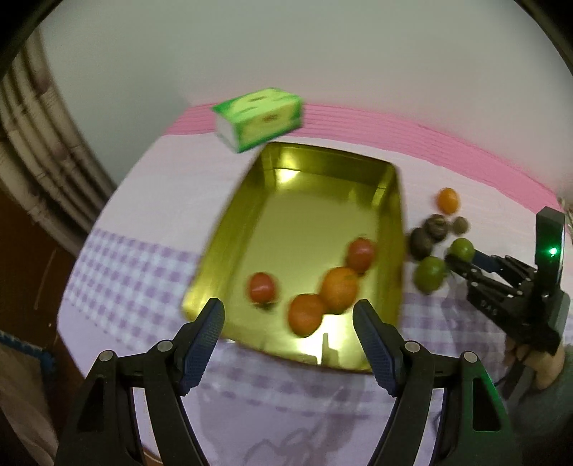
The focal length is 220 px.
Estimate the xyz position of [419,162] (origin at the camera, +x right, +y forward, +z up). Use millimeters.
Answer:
(227, 314, 138)

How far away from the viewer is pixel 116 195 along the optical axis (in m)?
0.31

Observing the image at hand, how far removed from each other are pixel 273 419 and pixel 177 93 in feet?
2.22

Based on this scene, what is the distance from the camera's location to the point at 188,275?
0.741 ft

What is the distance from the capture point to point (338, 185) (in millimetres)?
284

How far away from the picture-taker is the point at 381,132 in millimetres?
357

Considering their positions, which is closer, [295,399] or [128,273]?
[295,399]

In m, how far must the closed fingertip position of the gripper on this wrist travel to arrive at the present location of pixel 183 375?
0.08

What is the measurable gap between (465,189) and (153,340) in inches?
19.84

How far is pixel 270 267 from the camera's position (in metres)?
0.23

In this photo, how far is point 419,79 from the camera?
29.4 cm

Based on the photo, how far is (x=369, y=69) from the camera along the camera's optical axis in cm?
31.6

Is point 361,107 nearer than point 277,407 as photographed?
No

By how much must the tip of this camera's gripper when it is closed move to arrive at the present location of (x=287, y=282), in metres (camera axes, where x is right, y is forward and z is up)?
(0.000, 0.090, -0.005)

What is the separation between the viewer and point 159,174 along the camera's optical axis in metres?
0.32

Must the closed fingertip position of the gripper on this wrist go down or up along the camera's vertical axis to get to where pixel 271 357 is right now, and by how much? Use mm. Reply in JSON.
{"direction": "down", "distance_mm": 71}

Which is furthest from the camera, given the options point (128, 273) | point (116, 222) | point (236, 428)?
point (116, 222)

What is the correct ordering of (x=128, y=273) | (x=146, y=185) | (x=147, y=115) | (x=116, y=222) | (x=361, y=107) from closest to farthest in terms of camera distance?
(x=128, y=273) → (x=116, y=222) → (x=146, y=185) → (x=361, y=107) → (x=147, y=115)

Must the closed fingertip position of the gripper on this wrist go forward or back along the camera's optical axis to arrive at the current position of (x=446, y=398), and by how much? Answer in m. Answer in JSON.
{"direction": "back", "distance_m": 0.079}

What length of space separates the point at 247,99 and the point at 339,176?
8.14 inches

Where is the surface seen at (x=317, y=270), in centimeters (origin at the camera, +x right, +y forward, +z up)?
(3.1, 22.5, -2.8)

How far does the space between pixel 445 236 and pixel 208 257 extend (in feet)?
0.88

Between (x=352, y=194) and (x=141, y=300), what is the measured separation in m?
0.29

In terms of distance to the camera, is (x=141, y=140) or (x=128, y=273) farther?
(x=141, y=140)

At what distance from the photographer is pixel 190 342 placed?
2.93 inches

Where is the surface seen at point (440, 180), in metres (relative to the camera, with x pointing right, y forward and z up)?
(0.254, 0.292, 0.102)

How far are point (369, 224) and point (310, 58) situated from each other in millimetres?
358
